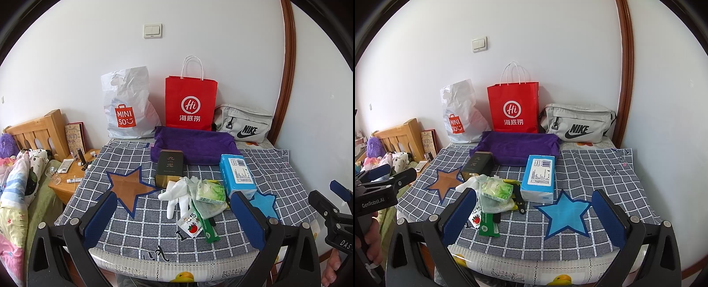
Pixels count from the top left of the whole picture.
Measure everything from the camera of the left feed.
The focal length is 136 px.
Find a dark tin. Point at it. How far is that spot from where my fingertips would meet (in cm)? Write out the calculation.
Where the fingertips would meet: at (174, 188), depth ≈ 13.1 cm
Dark tin: at (170, 169), depth ≈ 38.9 cm
Ahead = object depth - fingertip depth = 38.9 - 13.1 = 25.8 cm
Right of the fingertips ≈ -1.2 cm
Down from the fingertips ≈ 1.0 cm
Straight-line distance = sqrt(ahead^2 + right^2 + down^2) = sqrt(25.8^2 + (-1.2)^2 + 1.0^2) = 25.8 cm
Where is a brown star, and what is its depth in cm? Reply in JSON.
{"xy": [130, 188], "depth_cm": 39.6}
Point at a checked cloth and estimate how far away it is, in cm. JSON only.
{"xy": [132, 231], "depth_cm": 28.7}
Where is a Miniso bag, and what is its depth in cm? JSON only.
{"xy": [127, 110], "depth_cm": 49.8}
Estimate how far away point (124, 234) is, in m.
0.28
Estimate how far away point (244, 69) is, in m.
0.57
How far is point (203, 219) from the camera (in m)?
0.30
